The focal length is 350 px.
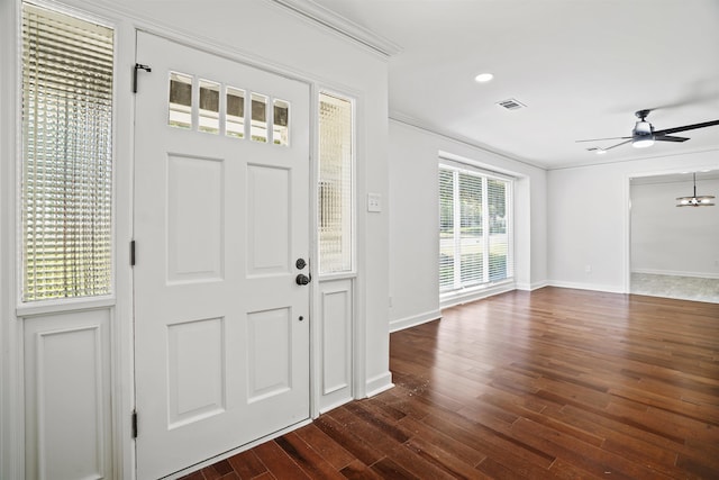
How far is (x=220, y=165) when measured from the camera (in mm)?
1896

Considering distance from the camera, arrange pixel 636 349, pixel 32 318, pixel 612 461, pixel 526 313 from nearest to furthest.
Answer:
pixel 32 318 < pixel 612 461 < pixel 636 349 < pixel 526 313

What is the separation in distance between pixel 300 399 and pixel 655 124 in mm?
5502

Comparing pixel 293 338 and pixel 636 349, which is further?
pixel 636 349

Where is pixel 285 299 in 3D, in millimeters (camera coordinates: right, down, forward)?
(-458, 371, 2150)

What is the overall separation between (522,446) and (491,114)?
3.55 m

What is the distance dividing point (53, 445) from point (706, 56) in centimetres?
493

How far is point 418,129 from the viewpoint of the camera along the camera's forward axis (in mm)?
4668

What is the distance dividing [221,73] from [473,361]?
3110mm

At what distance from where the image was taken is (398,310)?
4.40 meters

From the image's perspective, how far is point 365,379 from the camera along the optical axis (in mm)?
2578

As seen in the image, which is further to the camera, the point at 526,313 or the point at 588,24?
the point at 526,313

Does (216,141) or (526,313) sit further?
(526,313)

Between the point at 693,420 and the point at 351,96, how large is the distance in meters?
3.16

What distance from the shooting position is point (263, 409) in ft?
6.77

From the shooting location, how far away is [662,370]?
9.99ft

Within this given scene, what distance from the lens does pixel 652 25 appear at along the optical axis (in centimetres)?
238

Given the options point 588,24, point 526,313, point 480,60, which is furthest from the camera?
point 526,313

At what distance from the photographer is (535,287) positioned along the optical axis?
7.24 meters

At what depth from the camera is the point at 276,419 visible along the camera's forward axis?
2.12 meters

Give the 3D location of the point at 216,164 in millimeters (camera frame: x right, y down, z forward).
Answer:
(-782, -411, 1885)

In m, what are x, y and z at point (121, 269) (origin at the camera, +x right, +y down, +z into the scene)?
(-1.11, 0.14, 1.61)

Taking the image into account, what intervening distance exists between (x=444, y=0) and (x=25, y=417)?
3.01 m
